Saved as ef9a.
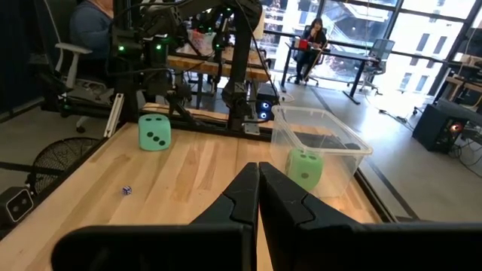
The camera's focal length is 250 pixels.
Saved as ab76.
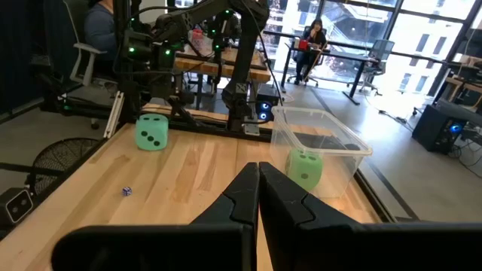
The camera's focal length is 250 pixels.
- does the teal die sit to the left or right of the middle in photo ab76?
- Left.
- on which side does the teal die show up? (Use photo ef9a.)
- Left.
